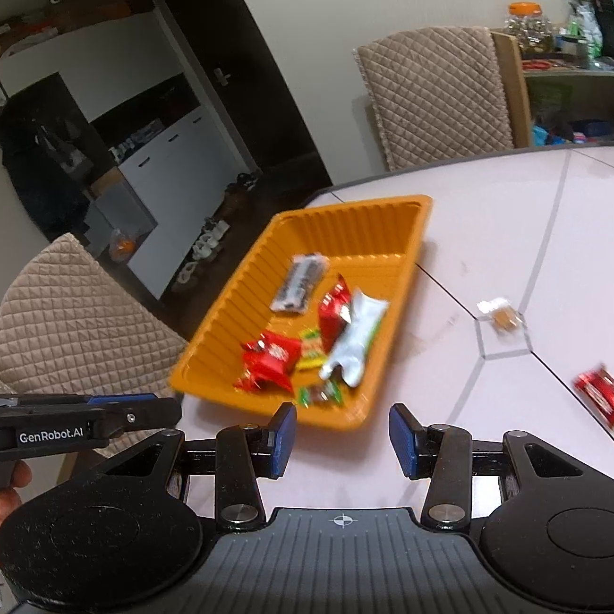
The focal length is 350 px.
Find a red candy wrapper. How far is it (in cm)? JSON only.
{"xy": [271, 357], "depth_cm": 34.3}
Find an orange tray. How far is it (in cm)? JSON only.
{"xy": [370, 242], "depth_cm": 42.8}
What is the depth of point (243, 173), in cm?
288.3
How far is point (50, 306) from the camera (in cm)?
64.8
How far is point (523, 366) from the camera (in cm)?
27.7
